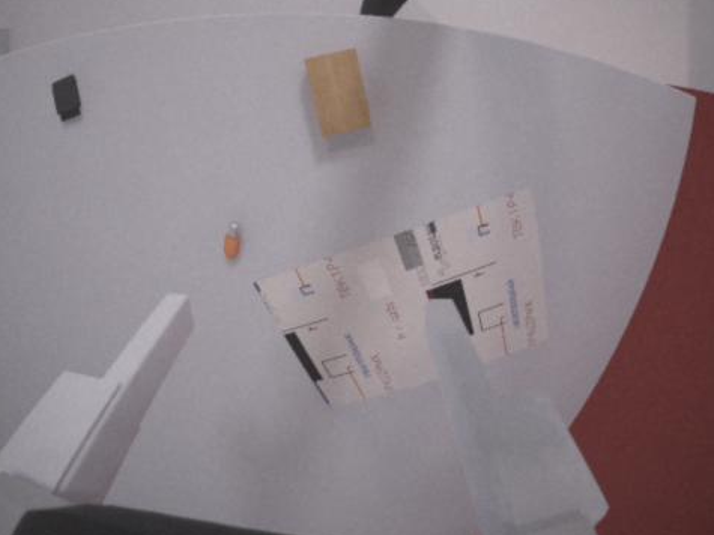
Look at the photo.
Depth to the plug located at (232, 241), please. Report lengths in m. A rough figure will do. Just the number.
0.34

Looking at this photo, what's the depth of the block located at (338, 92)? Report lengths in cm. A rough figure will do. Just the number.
27

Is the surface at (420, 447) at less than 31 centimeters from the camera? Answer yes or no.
no

